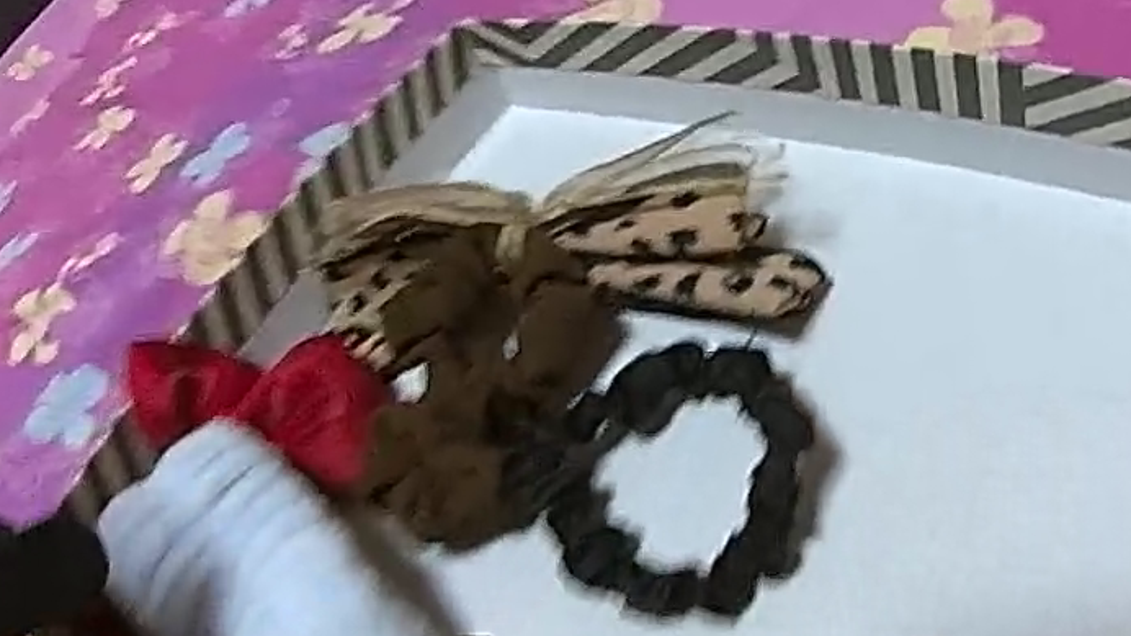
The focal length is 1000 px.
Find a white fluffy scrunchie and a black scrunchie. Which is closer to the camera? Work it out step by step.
White fluffy scrunchie: pixel (242, 577), depth ≈ 19.2 cm
Black scrunchie: pixel (551, 474), depth ≈ 21.4 cm
Depths: 19.2 < 21.4
Answer: white fluffy scrunchie
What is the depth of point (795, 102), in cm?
25.7
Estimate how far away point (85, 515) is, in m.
0.23
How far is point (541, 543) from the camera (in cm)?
22.1
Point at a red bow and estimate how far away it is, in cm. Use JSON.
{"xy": [314, 401], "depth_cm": 24.1}
